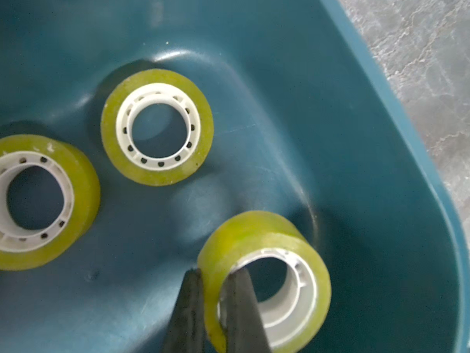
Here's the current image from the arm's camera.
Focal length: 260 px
* **the yellow roll at x=147, y=88_width:** 5 centimetres
* **camera range to the tape roll at x=4, y=246:** 10 centimetres
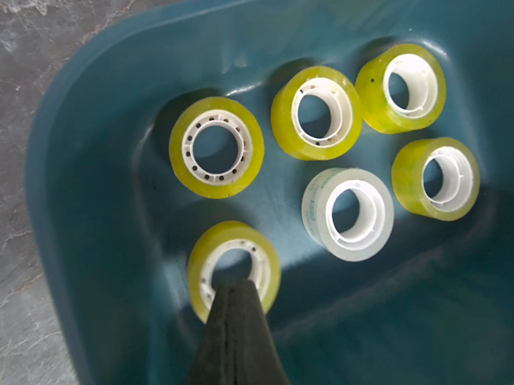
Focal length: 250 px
* **the tape roll at x=355, y=244_width:** 5 centimetres
* **camera range to the yellow roll at x=407, y=60:** 15 centimetres
